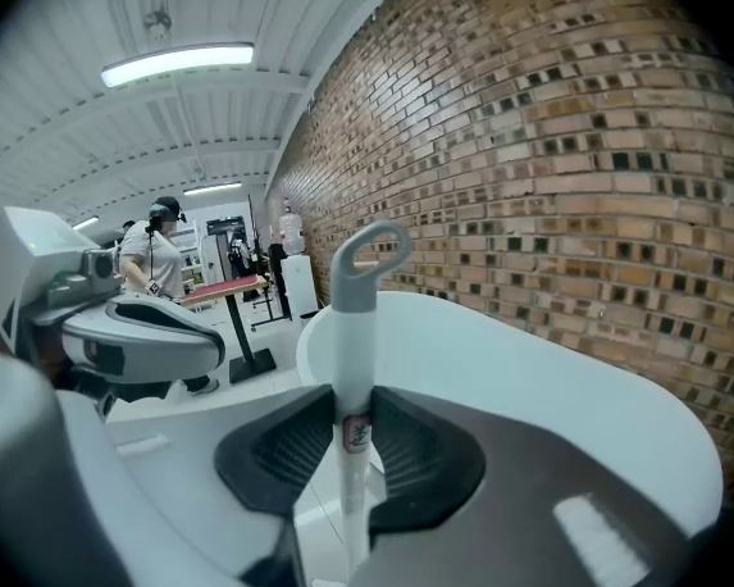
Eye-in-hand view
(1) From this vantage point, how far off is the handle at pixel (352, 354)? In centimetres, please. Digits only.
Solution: 9.9
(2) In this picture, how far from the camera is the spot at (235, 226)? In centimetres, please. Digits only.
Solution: 377.1
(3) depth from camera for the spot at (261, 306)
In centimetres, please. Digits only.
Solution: 312.6
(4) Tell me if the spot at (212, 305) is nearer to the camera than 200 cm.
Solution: no
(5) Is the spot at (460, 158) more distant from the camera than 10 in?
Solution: yes
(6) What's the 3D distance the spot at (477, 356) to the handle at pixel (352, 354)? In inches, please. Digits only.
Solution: 28.1
